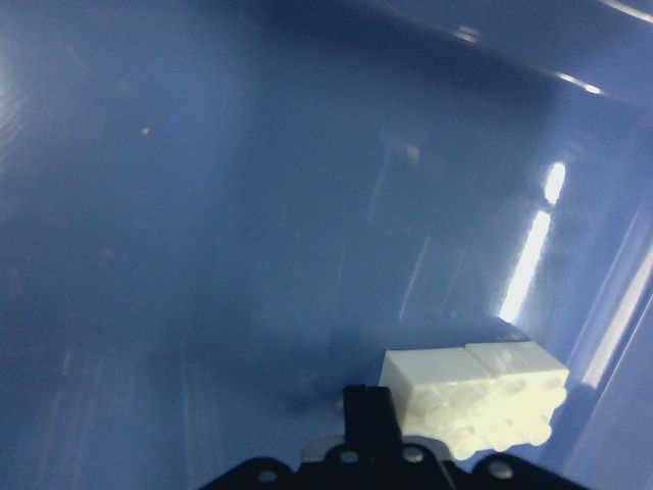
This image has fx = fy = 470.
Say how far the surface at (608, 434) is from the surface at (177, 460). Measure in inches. 7 inches
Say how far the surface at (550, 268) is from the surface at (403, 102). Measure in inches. 3 inches
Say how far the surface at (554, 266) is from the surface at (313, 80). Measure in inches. 4 inches
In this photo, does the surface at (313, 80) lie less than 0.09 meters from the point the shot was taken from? No
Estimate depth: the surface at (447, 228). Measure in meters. 0.15 meters
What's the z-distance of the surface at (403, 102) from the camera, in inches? 5 inches
